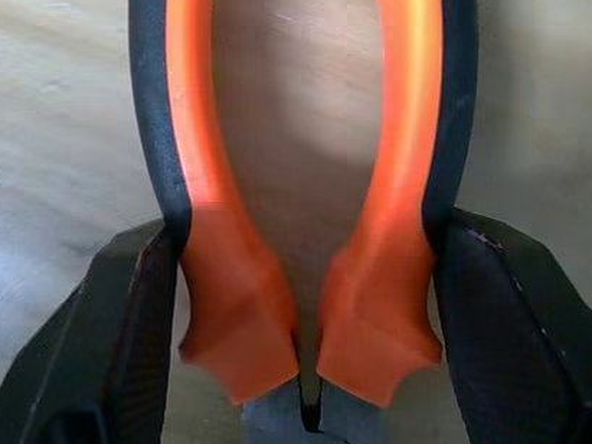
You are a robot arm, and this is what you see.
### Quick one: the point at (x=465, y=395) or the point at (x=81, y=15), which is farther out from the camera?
The point at (x=81, y=15).

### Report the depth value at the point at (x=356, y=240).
9.0 cm.

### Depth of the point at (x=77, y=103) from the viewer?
10.8 cm.

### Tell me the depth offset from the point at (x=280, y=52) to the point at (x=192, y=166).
-2.0 cm.

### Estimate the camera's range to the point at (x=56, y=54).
10.7 cm.

